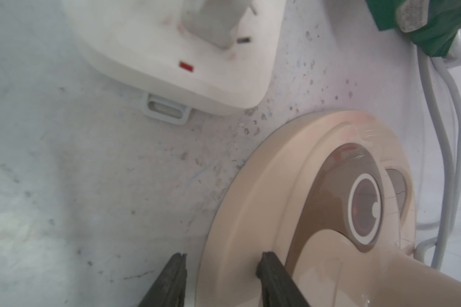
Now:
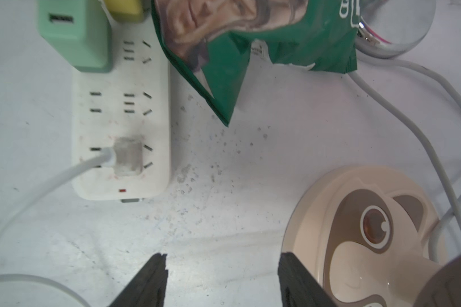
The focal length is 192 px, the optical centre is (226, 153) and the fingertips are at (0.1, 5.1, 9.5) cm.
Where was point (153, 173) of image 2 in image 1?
[249, 60]
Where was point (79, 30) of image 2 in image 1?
out of view
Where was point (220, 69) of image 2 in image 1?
out of view
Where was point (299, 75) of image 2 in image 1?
[392, 35]
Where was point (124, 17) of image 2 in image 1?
out of view
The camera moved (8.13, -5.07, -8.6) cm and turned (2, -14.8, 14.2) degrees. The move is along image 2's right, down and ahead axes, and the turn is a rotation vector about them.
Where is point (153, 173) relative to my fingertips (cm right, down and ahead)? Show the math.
Same point in image 1: (249, 60)
Lens distortion: small
With the camera's turn undone = (249, 60) rotated by (-2, 14.8, -14.2) degrees = (276, 55)
Disparity in x = 276 − 153 = 123 px
Pixels from centre = 276 − 226 = 50 px
Depth = (focal length × move right − pixels from centre × move ahead) / disparity = (192 × 8.13 − 50 × (-8.6)) / 123 = (1560.96 − (-430)) / 123 = 1990.96 / 123 = 16.2 cm
Right of the camera ≈ -6.2 cm
Down from the camera ≈ 1.5 cm
From the fingertips = (right, down, depth) − fingertips = (-6.2, 1.5, 16.2) − (0.1, 5.1, 9.5) = (-6.3, -3.6, 6.7) cm
Between the fingers? no
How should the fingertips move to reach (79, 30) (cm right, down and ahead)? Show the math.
Same point in image 1: out of view, so can't triangulate
Depth by eye ≈ 11.5 cm
Right of the camera ≈ -8.9 cm
Down from the camera ≈ -6.9 cm
From the fingertips = (right, down, depth) − fingertips = (-8.9, -6.9, 11.5) − (0.1, 5.1, 9.5) = (-9.0, -12.0, 2.0) cm
Between the fingers? no
